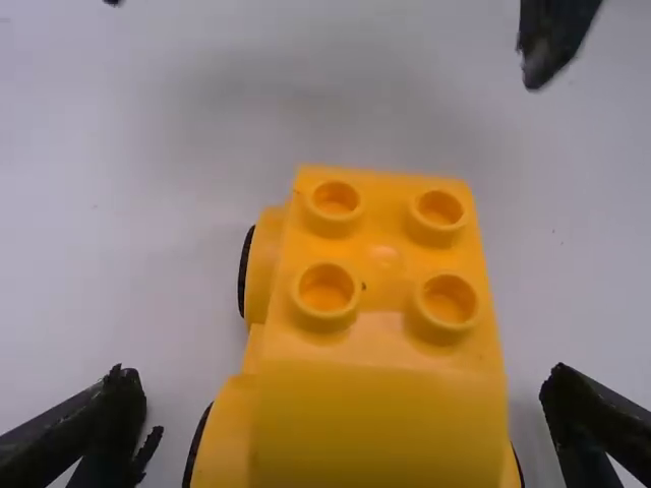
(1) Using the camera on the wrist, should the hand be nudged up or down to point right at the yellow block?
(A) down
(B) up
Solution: B
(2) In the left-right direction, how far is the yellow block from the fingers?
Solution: right: 0.005 m
